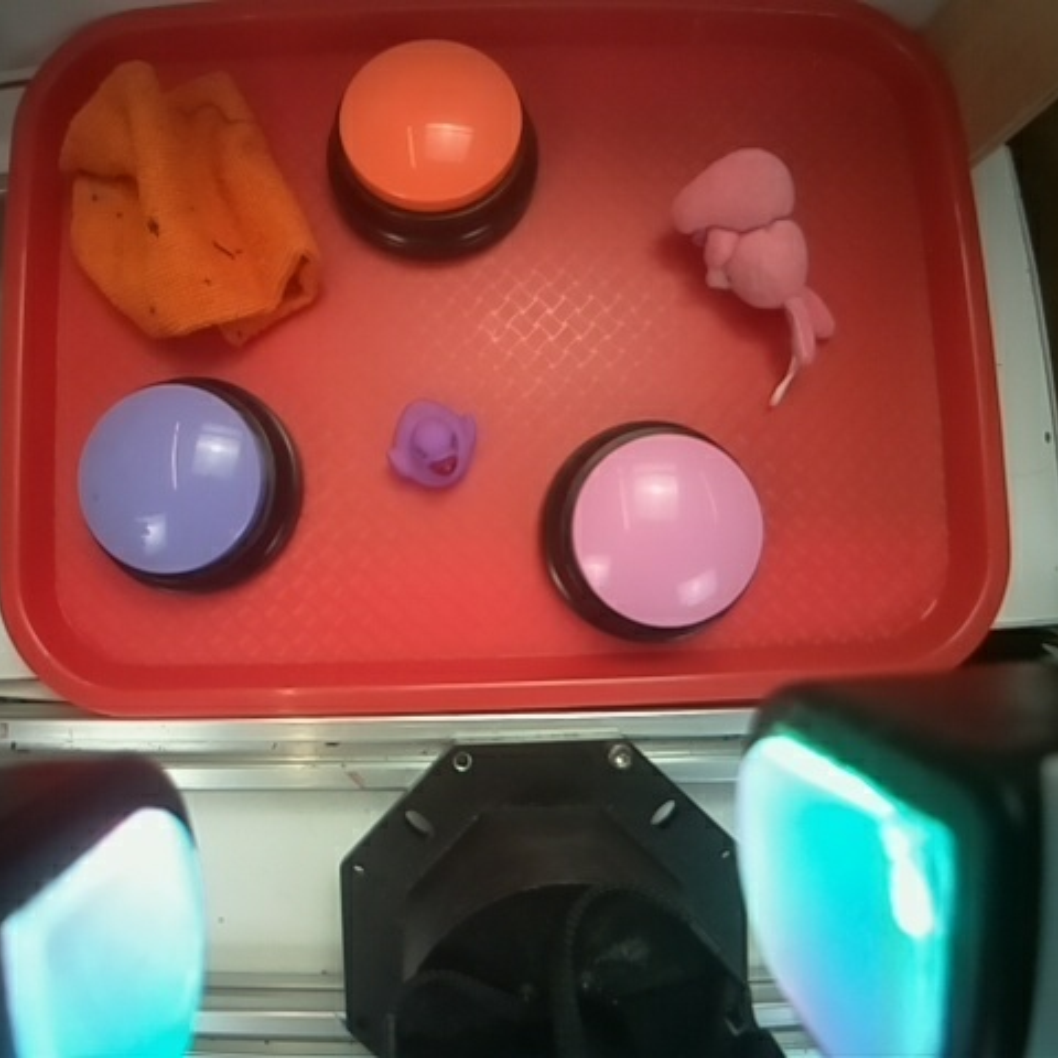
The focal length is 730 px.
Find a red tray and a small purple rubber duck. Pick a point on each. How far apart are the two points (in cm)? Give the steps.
Red tray: pixel (512, 651), depth ≈ 30.0 cm
Small purple rubber duck: pixel (435, 441), depth ≈ 27.8 cm
Difference in the image plane ≈ 8.9 cm
Depth difference = 30.0 - 27.8 = 2.2 cm
Straight-line distance = √(difference in the image plane² + depth difference²) = √(8.9² + 2.2²) = 9.2 cm
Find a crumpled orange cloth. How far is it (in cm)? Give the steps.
Position in the image: (179, 201)
Edges: (108, 78), (243, 341)
Apparent span = √((243 - 108)² + (341 - 78)²) = 296 px
True span ≈ 11.3 cm
Distance from the camera = focal length × true span / apparent span = 730 × 11.3 / 296 = 27.9 cm
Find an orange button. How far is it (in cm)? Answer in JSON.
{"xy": [435, 137], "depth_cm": 27.4}
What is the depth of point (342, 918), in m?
0.28
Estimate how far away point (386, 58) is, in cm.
27.4
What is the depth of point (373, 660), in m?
0.30
